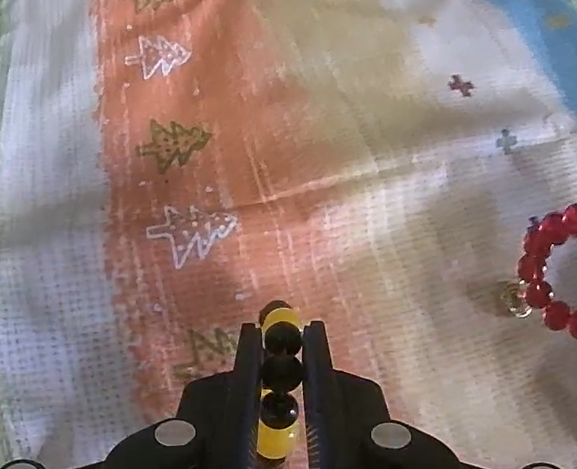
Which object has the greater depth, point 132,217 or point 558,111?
point 558,111
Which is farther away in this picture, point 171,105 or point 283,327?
point 171,105
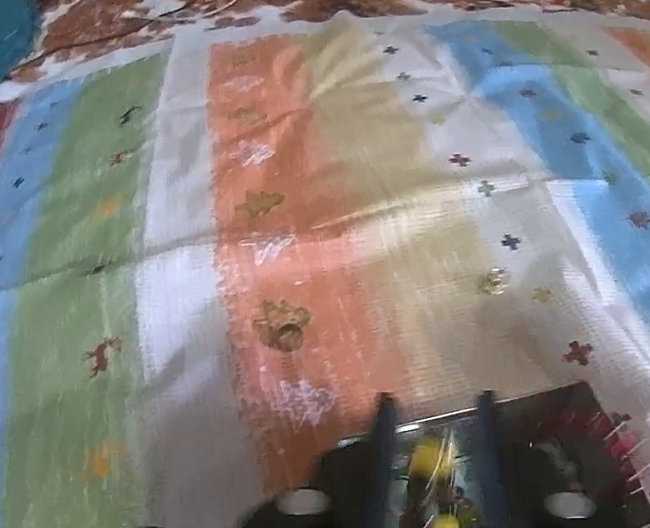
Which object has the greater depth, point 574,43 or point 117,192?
point 574,43
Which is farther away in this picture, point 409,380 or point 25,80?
point 25,80
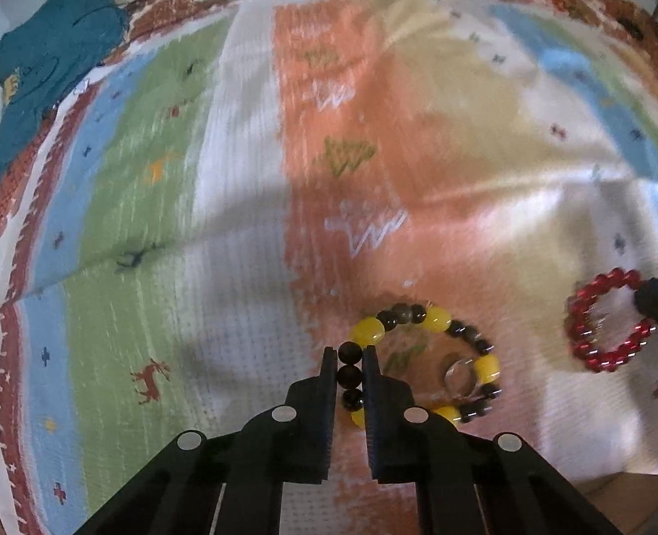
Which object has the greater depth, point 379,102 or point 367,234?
point 379,102
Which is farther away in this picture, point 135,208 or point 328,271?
point 135,208
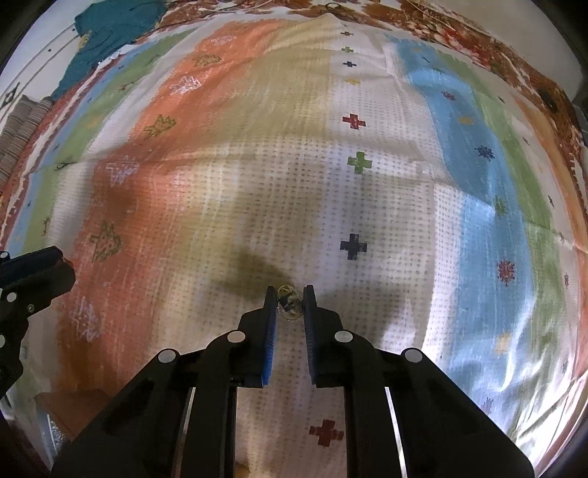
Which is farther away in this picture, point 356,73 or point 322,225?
point 356,73
